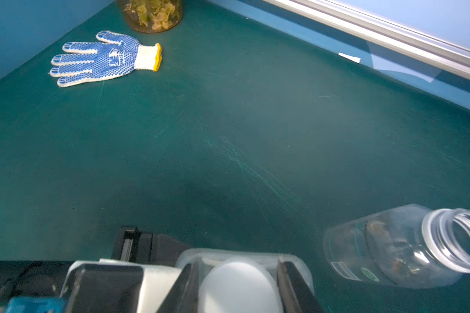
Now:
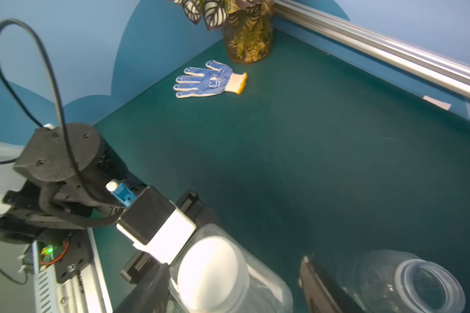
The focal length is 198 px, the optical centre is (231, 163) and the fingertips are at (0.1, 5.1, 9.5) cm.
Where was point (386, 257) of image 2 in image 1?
[396, 217]
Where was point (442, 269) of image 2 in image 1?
out of view
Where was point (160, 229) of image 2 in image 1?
out of view
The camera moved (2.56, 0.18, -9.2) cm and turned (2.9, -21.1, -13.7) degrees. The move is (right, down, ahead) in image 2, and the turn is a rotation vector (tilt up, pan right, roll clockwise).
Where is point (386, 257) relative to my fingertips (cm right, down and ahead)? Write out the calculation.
In image 1: (396, 217)
Lens distortion: small
With the camera's turn undone = (396, 217) rotated by (-2.9, 21.1, 13.7) degrees = (558, 334)
Disparity in x = 558 - 386 = 172 px
Pixels from centre = 558 - 231 = 327 px
Depth = (focal length * move right - pixels from centre * move ahead) / disparity = (198 * 2.56 - 327 * (-9.2)) / 172 = (506.88 - (-3008.4)) / 172 = 3515.28 / 172 = 20.4 cm
Right of the camera: about 16.0 cm
Down from the camera: about 9.2 cm
From the fingertips = (right, down, depth) - fingertips = (16.0, 9.2, 20.4) - (0.1, 5.1, 9.5) = (15.9, 4.1, 10.9) cm
Between the fingers? no
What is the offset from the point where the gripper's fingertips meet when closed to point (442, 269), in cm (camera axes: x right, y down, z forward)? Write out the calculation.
In image 1: out of view, so can't triangulate
Depth by eye: about 16.4 cm
Right of the camera: about 17.5 cm
Down from the camera: about 8.3 cm
From the fingertips = (right, down, depth) - fingertips = (17.5, 8.3, 16.4) - (0.1, 5.1, 9.5) = (17.4, 3.2, 6.9) cm
Between the fingers? no
